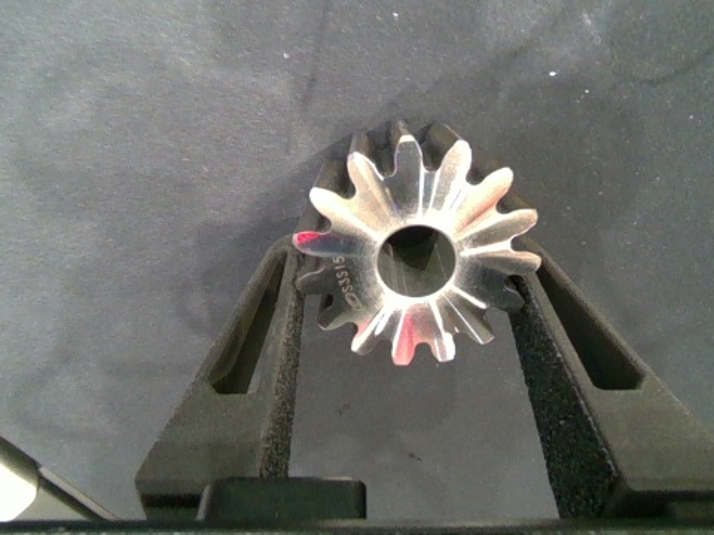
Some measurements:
Would you say the surface at column 659, row 364 or the surface at column 365, row 167 is farther from the camera?
The surface at column 659, row 364

How far does the surface at column 20, row 146 sit from the surface at column 563, row 440 in centimeters?
14.3 cm

How far does the surface at column 168, row 257 lie from the point of view of this shot in centimeters?
13.8 cm

Camera distance of the surface at column 287, row 64 in centimeters?
11.2 cm

How far into the scene is the surface at column 563, row 440, counting from the camera in centimeters?
8.2 cm

Report the depth value at the surface at column 598, row 86. Give it in centimeters.
11.2 cm

